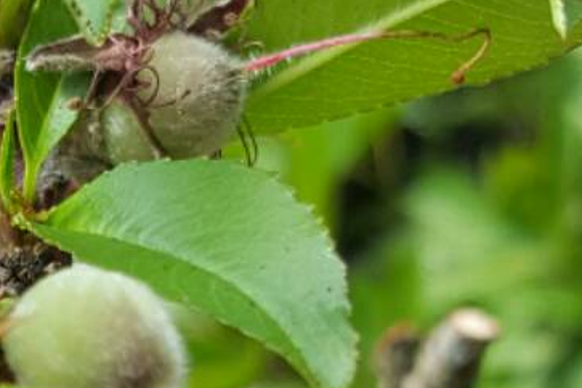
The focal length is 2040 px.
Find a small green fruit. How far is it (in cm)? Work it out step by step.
Position in the image: (95, 342)
Endpoints: (12, 315), (183, 371)
Size in pixels = sqrt((183 - 12)^2 + (371 - 315)^2) = 180 px
True size ≈ 1.1 cm
Depth = focal length * true size / size in pixels = 2040 * 1.1 / 180 = 12.5 cm
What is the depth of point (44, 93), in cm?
13.0
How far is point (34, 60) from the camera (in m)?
0.13
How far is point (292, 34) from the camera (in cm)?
13.2
